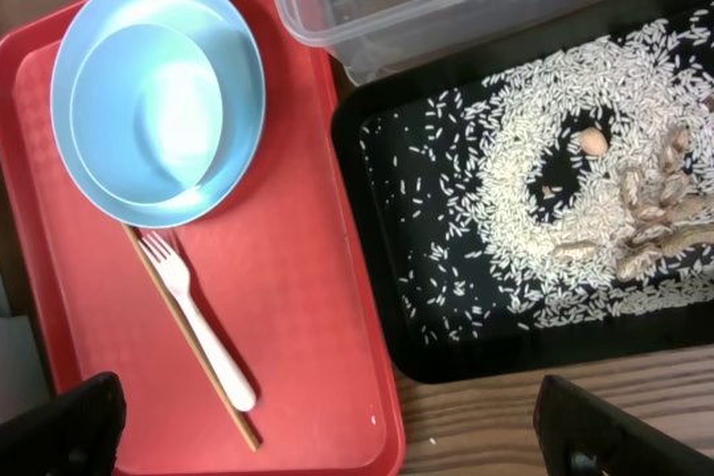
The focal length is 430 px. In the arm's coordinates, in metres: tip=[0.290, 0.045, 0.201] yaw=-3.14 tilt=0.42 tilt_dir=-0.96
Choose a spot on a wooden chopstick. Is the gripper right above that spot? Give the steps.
Wooden chopstick: at (237, 417)
Where the gripper would land: (404, 262)
Error right in the picture ~ -0.129 m
Error up in the picture ~ -0.132 m
Picture right, in the arm's axes = (cos(yaw), sin(yaw)) = (cos(-3.14), sin(-3.14)) = (-1.000, -0.002)
Picture up, in the arm's axes = (-sin(yaw), cos(yaw)) = (0.002, -1.000)
Move = error right * picture right + error up * picture up = -0.129 * (-1.000, -0.002) + (-0.132) * (0.002, -1.000) = (0.129, 0.132) m
Target = tip + move = (0.290, 0.045) + (0.129, 0.132) = (0.419, 0.177) m
Distance to move = sqrt(0.129**2 + 0.132**2) = 0.185 m
Lined up (within 0.02 m)? 0.185 >= 0.02, so no
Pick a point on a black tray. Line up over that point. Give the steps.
Black tray: at (708, 323)
Where the gripper would land: (404, 262)
Error right in the picture ~ 0.172 m
Error up in the picture ~ -0.024 m
Picture right, in the arm's axes = (cos(yaw), sin(yaw)) = (cos(-3.14), sin(-3.14)) = (-1.000, -0.002)
Picture up, in the arm's axes = (-sin(yaw), cos(yaw)) = (0.002, -1.000)
Move = error right * picture right + error up * picture up = 0.172 * (-1.000, -0.002) + (-0.024) * (0.002, -1.000) = (-0.172, 0.024) m
Target = tip + move = (0.290, 0.045) + (-0.172, 0.024) = (0.118, 0.069) m
Distance to move = sqrt((-0.172)**2 + 0.024**2) = 0.174 m
Lined up to begin with (within 0.02 m)? 0.174 >= 0.02, so no
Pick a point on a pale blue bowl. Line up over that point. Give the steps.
Pale blue bowl: at (208, 20)
Where the gripper would land: (404, 262)
Error right in the picture ~ -0.140 m
Error up in the picture ~ 0.168 m
Picture right, in the arm's axes = (cos(yaw), sin(yaw)) = (cos(-3.14), sin(-3.14)) = (-1.000, -0.002)
Picture up, in the arm's axes = (-sin(yaw), cos(yaw)) = (0.002, -1.000)
Move = error right * picture right + error up * picture up = -0.140 * (-1.000, -0.002) + 0.168 * (0.002, -1.000) = (0.140, -0.168) m
Target = tip + move = (0.290, 0.045) + (0.140, -0.168) = (0.430, -0.123) m
Distance to move = sqrt(0.140**2 + (-0.168)**2) = 0.219 m
Lined up to begin with (within 0.02 m)? 0.219 >= 0.02, so no
